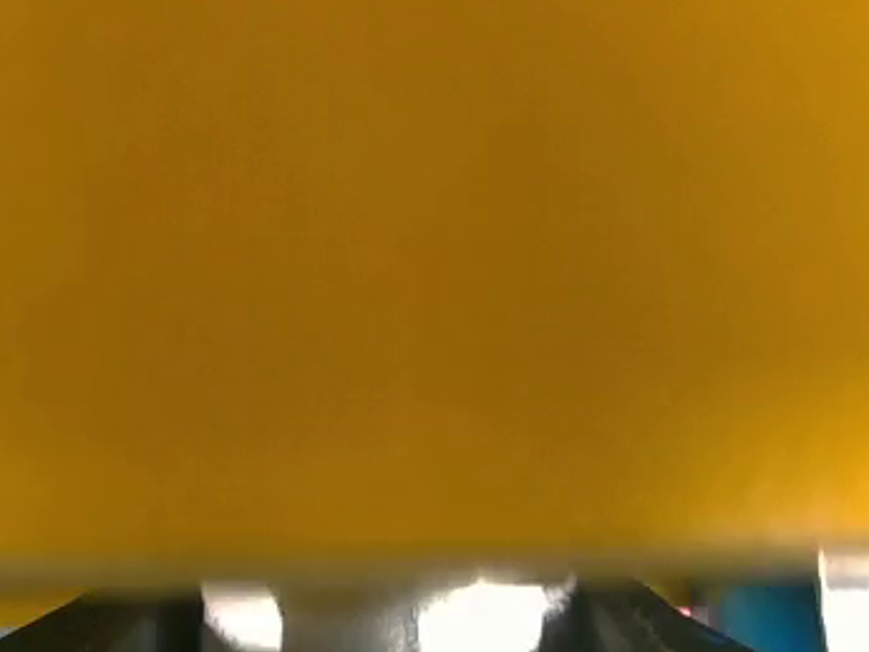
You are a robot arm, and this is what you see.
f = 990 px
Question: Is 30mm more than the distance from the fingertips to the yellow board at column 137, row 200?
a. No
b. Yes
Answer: a.

